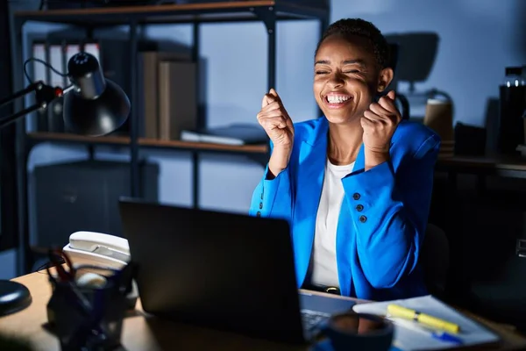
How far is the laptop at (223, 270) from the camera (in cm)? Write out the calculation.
Opposite edges: (137, 286), (328, 313)
Actual size parallel to the image plane ≈ 29.5 cm
Size in the image = √((328 - 137)² + (313 - 286)²) = 193 px
Focal length ≈ 650 px
Distance = focal length · actual size / size in the image = 650 · 29.5 / 193 = 99.4 cm
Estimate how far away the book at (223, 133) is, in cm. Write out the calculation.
Opposite edges: (181, 138), (265, 133)
Actual size parallel to the image plane ≈ 32.1 cm
Size in the image = √((265 - 181)² + (138 - 133)²) = 84 px
Distance = focal length · actual size / size in the image = 650 · 32.1 / 84 = 248.4 cm
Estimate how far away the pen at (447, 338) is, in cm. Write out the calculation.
Opposite edges: (431, 334), (462, 340)
Actual size parallel to the image plane ≈ 4.9 cm
Size in the image = √((462 - 431)² + (340 - 334)²) = 32 px
Distance = focal length · actual size / size in the image = 650 · 4.9 / 32 = 99.5 cm
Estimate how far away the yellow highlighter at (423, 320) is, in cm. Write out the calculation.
Opposite edges: (386, 308), (459, 329)
Actual size parallel to the image plane ≈ 12.1 cm
Size in the image = √((459 - 386)² + (329 - 308)²) = 76 px
Distance = focal length · actual size / size in the image = 650 · 12.1 / 76 = 103.5 cm
